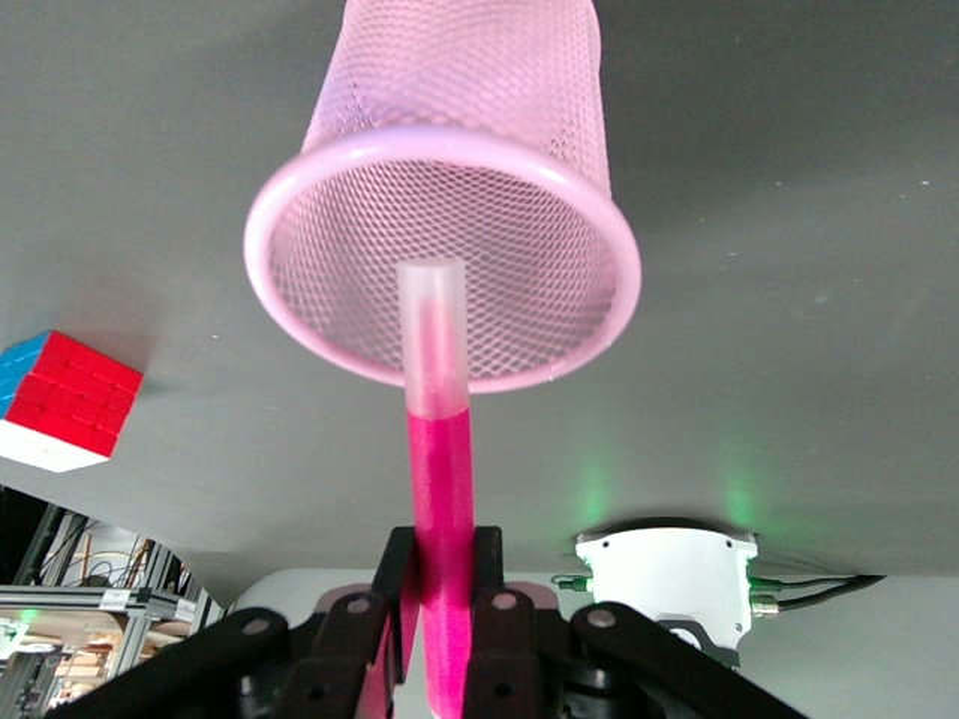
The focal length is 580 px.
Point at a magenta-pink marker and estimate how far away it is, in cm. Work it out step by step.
Location: (436, 496)
Edge pixels: (412, 490), (473, 486)
Size in the image = √((473 − 412)² + (490 − 486)²) = 61 px
True size ≈ 1.5 cm
Distance from the camera = focal length × true size / size in the image = 580 × 1.5 / 61 = 14.3 cm
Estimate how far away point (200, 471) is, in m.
0.53
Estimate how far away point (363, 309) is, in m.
0.17
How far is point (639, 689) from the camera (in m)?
0.10
